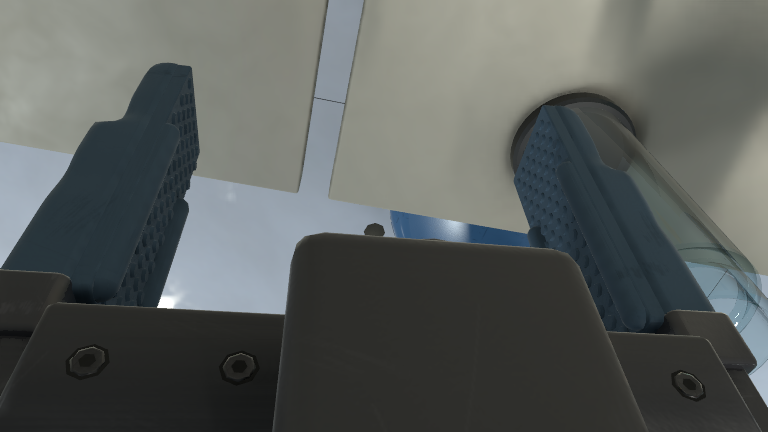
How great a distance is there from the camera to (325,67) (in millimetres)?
1129

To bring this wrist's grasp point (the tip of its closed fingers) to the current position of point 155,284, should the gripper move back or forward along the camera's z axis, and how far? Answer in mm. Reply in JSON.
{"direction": "back", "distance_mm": 41}

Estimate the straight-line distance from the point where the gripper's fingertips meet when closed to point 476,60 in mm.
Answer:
182

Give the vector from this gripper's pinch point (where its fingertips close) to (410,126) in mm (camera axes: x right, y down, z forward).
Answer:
(21, -30, 182)

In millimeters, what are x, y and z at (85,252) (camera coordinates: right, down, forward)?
(-50, 6, 90)

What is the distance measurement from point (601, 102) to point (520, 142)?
51 millimetres

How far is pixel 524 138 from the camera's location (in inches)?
13.00

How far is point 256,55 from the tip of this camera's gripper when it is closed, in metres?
0.183

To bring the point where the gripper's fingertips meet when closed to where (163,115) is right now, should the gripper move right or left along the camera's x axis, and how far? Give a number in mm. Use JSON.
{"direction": "left", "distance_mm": 45}

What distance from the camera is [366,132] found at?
1.115 feet

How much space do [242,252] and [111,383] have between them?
1.372 meters

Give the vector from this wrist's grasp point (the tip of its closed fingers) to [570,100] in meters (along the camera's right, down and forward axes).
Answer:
(0.114, -0.043, 0.163)

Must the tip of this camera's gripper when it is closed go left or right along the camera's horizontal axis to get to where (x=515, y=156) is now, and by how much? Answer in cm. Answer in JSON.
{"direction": "right", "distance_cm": 8.6}

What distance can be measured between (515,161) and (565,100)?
46 millimetres

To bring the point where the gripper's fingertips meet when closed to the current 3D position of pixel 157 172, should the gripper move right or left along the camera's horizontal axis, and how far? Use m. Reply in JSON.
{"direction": "left", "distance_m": 0.041}

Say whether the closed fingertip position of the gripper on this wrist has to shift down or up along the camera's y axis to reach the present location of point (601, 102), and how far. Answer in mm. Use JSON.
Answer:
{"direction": "up", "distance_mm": 41}

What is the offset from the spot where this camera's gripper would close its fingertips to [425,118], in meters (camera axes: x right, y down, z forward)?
(0.030, -0.035, 0.179)

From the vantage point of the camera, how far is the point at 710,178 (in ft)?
1.186

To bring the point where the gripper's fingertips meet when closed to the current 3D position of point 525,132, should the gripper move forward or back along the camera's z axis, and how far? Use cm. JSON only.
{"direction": "forward", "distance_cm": 17.3}

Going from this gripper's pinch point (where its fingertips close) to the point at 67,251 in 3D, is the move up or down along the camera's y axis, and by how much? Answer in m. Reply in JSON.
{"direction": "down", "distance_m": 0.031}
